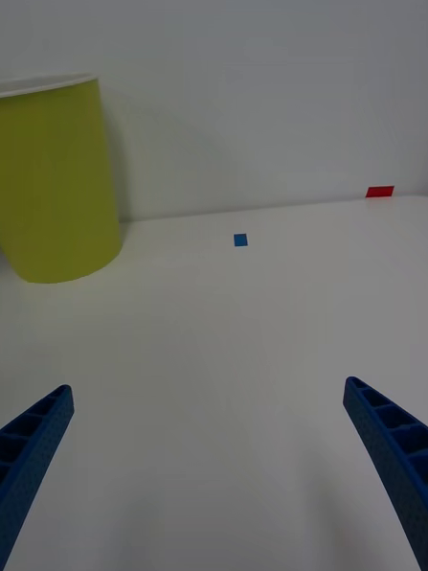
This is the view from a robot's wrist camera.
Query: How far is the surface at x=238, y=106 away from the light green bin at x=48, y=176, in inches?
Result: 11.4 in.
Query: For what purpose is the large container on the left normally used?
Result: A container of this kind is normally used to hold or collect items.
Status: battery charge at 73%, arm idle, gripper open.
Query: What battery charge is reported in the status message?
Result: The reported battery charge is 73%.
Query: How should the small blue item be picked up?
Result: It should be grasped gently by opposite sides, with the fingers carefully aligned to it because it is small.
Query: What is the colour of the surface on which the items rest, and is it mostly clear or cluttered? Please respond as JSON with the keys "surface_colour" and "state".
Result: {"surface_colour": "white", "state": "mostly clear"}
